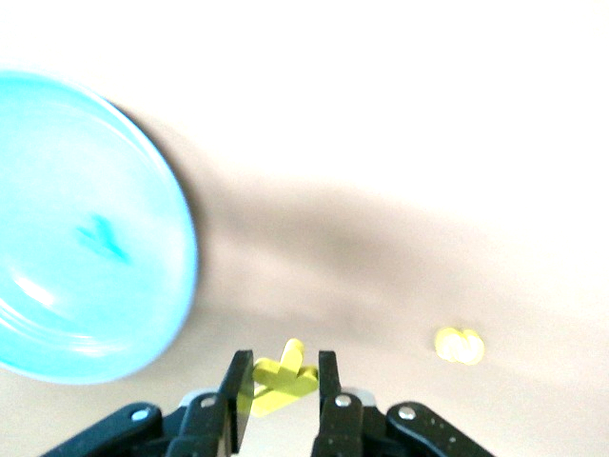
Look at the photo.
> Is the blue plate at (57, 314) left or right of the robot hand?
left
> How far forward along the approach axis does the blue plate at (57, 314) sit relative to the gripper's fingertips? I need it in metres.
0.094
